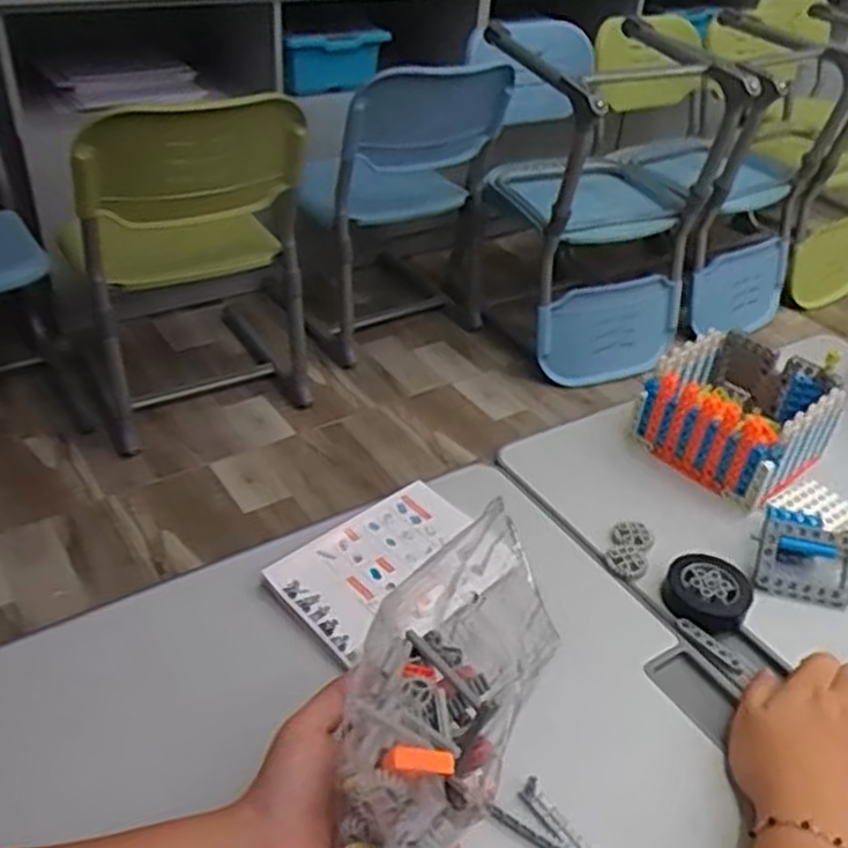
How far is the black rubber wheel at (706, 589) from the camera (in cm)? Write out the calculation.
Endpoints: (666, 571), (747, 613)
True span ~ 6.6 cm
Apparent span = sqrt((747 - 666)**2 + (613 - 571)**2) = 91 px
Focal length ~ 830 px
Depth = focal length * true span / apparent span = 830 * 6.6 / 91 = 60.2 cm
